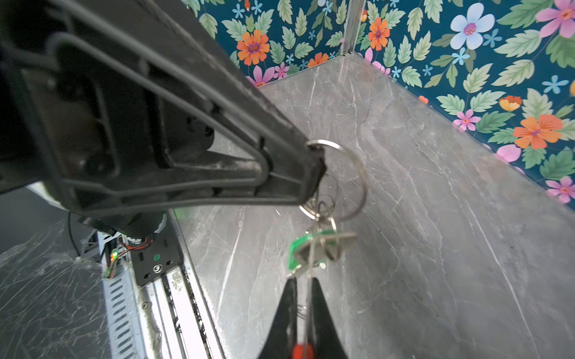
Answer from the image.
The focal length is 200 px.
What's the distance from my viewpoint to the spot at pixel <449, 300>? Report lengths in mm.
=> I'd say 340 mm.
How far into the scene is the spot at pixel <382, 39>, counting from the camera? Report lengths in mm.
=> Around 674 mm.
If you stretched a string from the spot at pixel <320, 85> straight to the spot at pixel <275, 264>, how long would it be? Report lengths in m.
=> Somewhere around 0.505 m.
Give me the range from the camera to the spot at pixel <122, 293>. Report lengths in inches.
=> Close to 12.7 in.
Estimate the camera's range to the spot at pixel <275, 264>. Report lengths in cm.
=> It's roughly 35.8 cm from the lens.
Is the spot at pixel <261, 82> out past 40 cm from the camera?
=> yes
